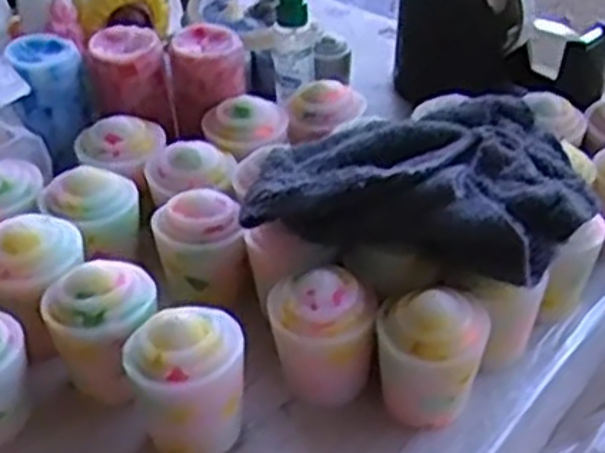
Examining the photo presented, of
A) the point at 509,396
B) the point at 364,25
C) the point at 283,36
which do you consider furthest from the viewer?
the point at 364,25

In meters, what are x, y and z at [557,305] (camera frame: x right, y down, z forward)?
(0.153, 0.047, 0.539)

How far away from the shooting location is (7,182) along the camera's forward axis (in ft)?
1.861

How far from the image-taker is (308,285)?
18.41 inches

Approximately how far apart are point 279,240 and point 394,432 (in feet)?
0.409

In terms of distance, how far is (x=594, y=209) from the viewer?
20.06 inches

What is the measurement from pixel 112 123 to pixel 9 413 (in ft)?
0.709

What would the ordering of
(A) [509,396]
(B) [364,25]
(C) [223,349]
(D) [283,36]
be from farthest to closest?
(B) [364,25] → (D) [283,36] → (A) [509,396] → (C) [223,349]

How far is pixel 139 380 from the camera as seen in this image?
0.442 m

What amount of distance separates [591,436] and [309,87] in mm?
301

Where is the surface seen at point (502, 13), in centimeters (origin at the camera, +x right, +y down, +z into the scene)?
(14.8, -15.7, 67.7)

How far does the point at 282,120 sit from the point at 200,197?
0.383 ft

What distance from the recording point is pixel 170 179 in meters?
0.588

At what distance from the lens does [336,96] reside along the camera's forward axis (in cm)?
64.3

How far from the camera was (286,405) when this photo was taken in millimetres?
499

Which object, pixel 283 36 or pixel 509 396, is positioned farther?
pixel 283 36

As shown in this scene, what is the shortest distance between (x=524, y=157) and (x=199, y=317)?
20.7 cm

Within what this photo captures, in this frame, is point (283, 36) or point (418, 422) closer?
point (418, 422)

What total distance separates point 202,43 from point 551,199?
0.936 feet

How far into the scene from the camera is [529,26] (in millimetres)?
667

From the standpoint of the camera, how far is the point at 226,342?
450 millimetres

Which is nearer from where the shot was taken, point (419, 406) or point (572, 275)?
point (419, 406)

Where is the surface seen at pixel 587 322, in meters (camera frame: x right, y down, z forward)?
(0.174, 0.058, 0.547)
